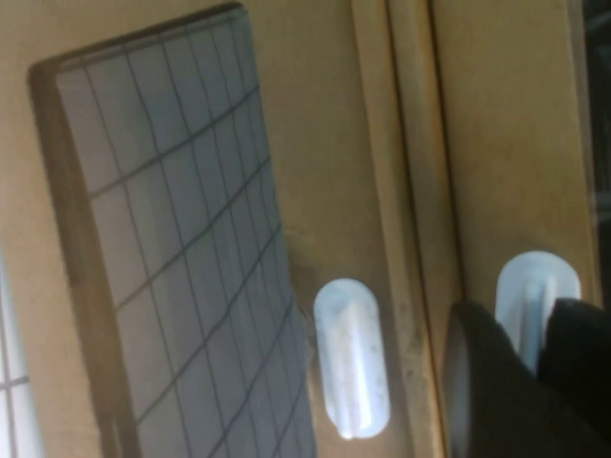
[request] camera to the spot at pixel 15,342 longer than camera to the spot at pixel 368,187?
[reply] yes
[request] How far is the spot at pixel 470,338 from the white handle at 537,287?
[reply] 2.5 cm
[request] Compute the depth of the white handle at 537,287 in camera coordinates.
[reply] 11.5 cm
